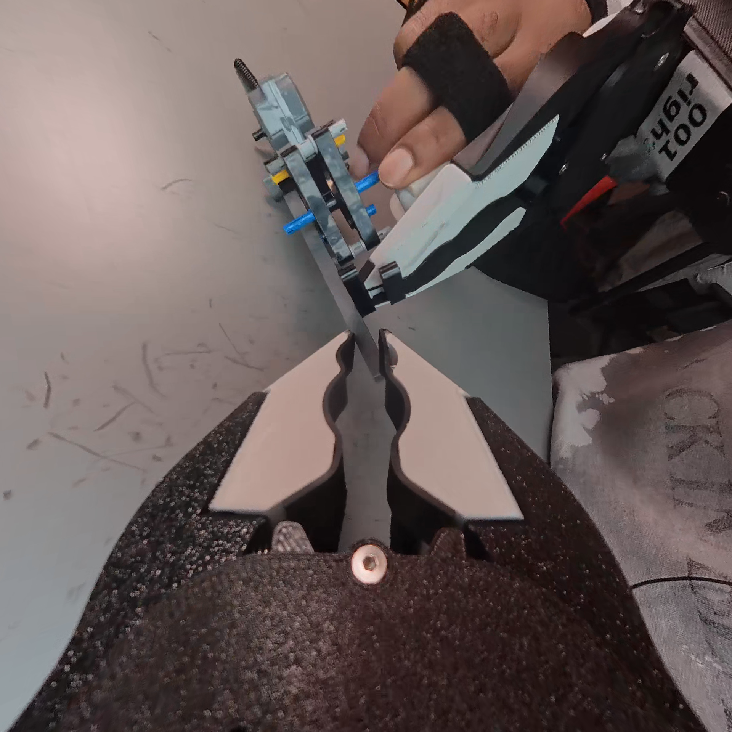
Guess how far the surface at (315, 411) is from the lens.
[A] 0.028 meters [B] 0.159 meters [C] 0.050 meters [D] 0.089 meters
[D] 0.089 meters
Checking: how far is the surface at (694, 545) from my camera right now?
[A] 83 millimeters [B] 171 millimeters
[B] 171 millimeters
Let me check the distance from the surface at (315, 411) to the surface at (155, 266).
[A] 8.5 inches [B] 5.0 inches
[B] 5.0 inches
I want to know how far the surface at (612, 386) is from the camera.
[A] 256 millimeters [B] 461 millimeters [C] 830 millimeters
[A] 256 millimeters
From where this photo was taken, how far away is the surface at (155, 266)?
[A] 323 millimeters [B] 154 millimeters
[B] 154 millimeters
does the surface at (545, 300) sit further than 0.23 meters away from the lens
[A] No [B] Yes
[B] Yes
